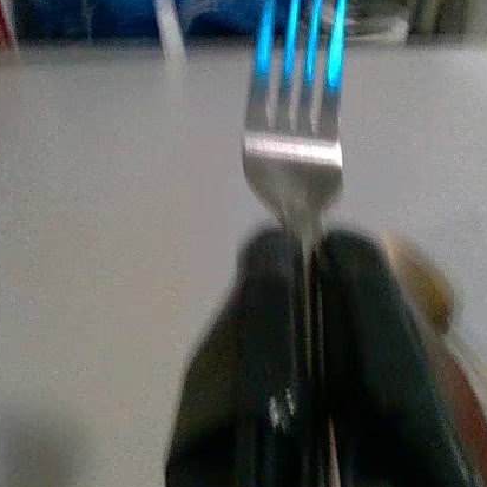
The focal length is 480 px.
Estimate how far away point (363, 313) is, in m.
0.066
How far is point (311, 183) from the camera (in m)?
0.118
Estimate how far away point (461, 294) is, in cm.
21.9
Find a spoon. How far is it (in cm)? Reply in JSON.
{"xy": [423, 282], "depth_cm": 22.3}
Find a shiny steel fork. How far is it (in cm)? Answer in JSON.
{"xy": [293, 158], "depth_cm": 12.0}
